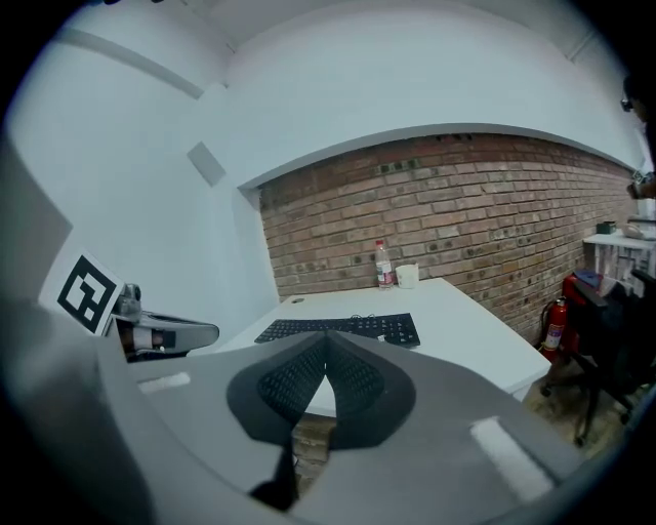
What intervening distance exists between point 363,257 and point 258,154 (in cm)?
71.2

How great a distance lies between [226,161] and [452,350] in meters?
1.104

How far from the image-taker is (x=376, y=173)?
2.179 feet

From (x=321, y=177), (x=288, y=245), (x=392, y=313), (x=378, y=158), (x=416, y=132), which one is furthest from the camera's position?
(x=288, y=245)

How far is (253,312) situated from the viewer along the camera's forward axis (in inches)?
28.32

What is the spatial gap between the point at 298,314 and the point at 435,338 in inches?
18.74

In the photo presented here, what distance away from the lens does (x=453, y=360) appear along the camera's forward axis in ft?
0.684

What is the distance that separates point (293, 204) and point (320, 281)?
0.436 m

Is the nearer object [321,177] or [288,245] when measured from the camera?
[321,177]

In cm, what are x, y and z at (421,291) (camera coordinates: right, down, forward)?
(36.5, 13.1, 54.5)

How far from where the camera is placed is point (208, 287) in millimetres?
649

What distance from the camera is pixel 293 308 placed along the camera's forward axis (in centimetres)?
67.5

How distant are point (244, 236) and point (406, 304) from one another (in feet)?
2.596

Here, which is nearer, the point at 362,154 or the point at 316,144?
the point at 316,144

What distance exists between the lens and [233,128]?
56.0 cm

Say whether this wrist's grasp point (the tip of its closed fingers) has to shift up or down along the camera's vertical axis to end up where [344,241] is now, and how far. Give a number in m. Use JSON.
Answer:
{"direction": "up", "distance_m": 0.134}

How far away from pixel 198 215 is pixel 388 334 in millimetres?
936

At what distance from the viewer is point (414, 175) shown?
61.5 centimetres

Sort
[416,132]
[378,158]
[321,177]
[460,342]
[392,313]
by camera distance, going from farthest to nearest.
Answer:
[321,177] → [378,158] → [416,132] → [392,313] → [460,342]

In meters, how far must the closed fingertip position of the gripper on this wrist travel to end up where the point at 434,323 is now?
0.382

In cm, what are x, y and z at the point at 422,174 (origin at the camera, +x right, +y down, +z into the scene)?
(43.8, -38.5, 60.3)

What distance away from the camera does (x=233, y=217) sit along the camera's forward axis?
2.268 feet

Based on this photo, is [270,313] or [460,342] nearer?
[460,342]

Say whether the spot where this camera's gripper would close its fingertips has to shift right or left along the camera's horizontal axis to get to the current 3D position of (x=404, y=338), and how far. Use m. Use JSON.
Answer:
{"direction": "right", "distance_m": 0.170}

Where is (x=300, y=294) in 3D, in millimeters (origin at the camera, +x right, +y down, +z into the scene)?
(-152, 207, 857)

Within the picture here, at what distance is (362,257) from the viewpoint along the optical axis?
2.408 feet

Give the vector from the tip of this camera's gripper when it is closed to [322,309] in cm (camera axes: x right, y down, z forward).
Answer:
(-1.5, 15.1, 49.9)
